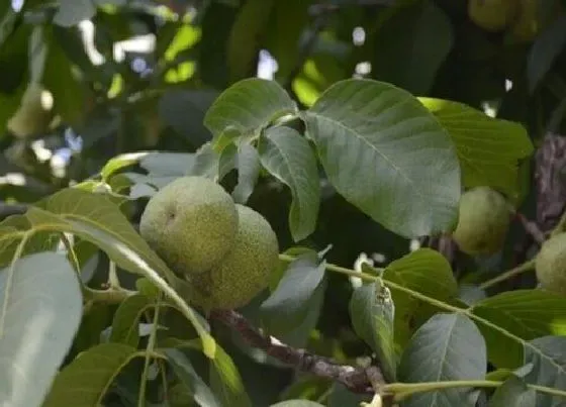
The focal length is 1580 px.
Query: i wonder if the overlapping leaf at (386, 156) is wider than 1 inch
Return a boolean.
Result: True
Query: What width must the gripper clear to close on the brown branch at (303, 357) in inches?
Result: 0.4
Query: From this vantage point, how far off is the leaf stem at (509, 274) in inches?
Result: 36.3
